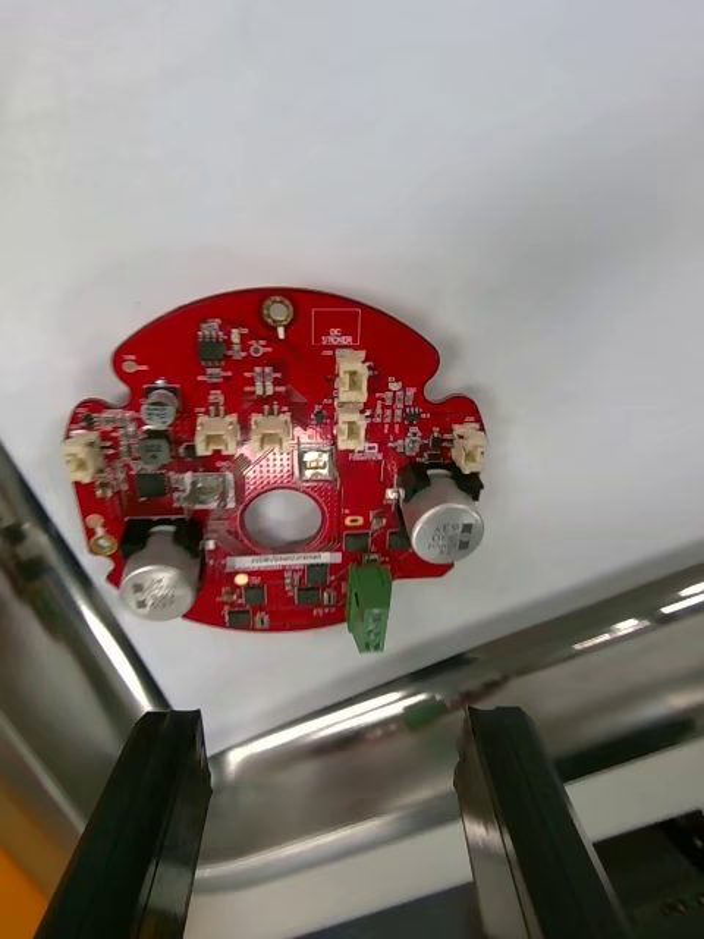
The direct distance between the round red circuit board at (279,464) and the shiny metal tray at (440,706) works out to 8.6 cm.
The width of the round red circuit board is 9.0 cm.
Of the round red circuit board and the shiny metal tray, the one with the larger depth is the shiny metal tray.
